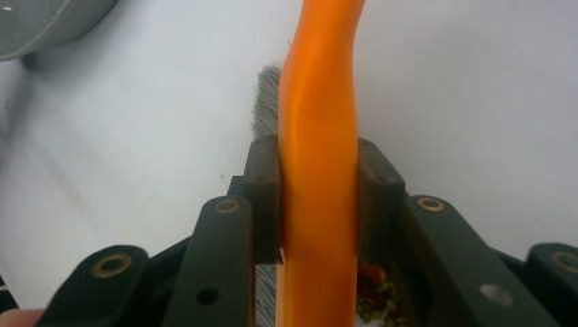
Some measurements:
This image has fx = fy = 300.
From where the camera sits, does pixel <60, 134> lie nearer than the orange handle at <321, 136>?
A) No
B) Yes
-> A)
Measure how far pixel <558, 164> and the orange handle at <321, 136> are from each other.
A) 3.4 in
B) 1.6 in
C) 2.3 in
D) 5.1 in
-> A)
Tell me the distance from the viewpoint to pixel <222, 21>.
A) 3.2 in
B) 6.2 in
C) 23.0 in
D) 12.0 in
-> B)
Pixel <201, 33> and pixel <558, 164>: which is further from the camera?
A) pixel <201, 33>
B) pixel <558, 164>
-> A)
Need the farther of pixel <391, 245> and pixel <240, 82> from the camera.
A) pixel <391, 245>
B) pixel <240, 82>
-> B)
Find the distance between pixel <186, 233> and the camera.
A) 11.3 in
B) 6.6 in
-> B)
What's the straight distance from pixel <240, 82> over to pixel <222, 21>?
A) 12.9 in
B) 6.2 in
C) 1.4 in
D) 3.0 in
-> C)
